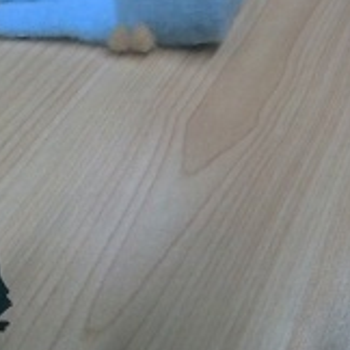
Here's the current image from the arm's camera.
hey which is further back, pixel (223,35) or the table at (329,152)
pixel (223,35)

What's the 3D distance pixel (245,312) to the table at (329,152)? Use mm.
66 mm

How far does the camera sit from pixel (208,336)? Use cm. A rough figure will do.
12 cm

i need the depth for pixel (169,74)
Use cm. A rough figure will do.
19 cm

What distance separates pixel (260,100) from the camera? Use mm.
175 mm

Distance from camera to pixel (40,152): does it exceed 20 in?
no

